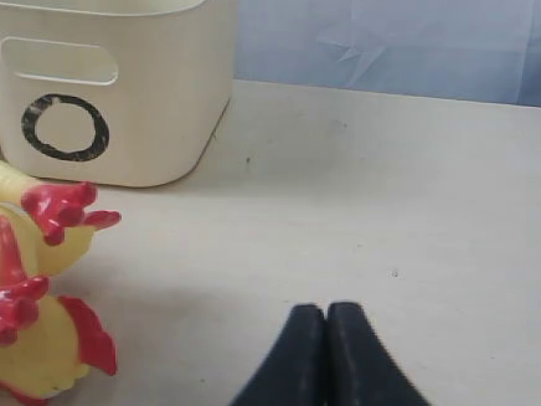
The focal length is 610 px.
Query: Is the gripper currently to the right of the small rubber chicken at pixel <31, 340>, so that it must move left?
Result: Yes.
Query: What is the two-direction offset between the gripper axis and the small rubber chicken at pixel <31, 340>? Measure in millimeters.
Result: Left by 138 millimeters, down by 101 millimeters.
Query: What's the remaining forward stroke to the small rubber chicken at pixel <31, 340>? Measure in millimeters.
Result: 150 millimeters.
